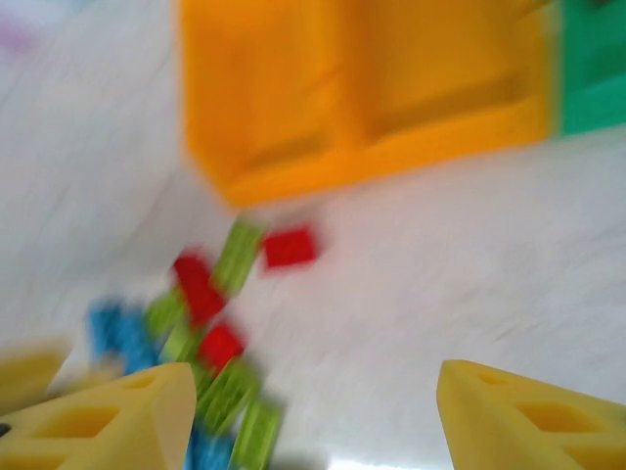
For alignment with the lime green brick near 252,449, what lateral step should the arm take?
5.0 cm to the left

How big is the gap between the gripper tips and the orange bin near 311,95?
19.5 cm

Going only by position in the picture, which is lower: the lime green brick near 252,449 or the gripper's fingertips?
the lime green brick near 252,449

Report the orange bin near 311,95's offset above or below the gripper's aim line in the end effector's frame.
4.5 cm up

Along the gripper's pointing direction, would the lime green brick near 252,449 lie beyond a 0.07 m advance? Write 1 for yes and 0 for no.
1

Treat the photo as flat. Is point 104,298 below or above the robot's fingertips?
above

